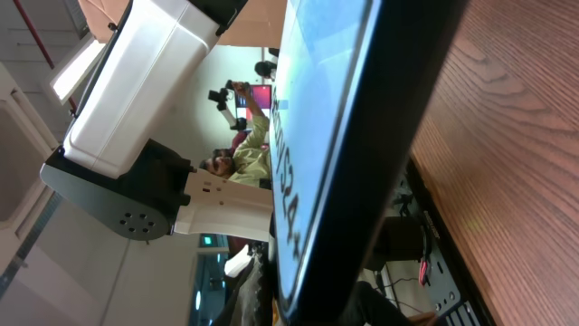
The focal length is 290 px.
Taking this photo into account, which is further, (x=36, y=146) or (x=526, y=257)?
(x=36, y=146)

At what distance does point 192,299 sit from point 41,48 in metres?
3.352

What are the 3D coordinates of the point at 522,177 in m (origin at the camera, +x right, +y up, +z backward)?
(0.233, -0.016, -0.288)

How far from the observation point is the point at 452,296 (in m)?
0.356

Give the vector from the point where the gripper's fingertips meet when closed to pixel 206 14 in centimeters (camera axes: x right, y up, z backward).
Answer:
(-5.2, 13.1, -9.6)

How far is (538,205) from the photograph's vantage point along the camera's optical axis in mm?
271

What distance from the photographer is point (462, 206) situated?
0.375m

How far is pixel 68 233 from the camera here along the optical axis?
3.025 metres

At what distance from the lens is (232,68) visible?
3.630 m

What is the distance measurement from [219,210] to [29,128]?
2529 millimetres

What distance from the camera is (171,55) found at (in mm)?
205

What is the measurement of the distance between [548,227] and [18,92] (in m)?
2.787

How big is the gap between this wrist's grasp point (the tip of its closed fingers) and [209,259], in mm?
4601

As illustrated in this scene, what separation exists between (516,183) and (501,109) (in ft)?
0.264

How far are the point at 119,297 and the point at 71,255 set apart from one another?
873mm

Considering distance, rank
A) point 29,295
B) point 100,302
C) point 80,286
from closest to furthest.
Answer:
point 29,295
point 80,286
point 100,302

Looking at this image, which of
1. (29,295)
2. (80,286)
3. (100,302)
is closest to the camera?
(29,295)

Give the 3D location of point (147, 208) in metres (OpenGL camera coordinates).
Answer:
(-0.133, -0.044, -0.278)

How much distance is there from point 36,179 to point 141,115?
2.572m

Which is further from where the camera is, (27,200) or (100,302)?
(100,302)

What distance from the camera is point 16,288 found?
89.62 inches

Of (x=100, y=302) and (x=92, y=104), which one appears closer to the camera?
(x=92, y=104)

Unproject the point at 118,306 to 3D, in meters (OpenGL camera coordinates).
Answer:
(-2.015, -1.723, -3.468)

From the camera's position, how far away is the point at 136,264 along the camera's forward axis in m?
3.841

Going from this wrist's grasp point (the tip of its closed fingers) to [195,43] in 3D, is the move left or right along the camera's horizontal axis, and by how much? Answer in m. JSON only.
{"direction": "left", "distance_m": 0.062}

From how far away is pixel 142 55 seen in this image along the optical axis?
0.673 feet

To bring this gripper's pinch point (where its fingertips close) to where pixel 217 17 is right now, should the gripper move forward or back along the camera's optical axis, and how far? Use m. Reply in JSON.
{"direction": "forward", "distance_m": 0.097}
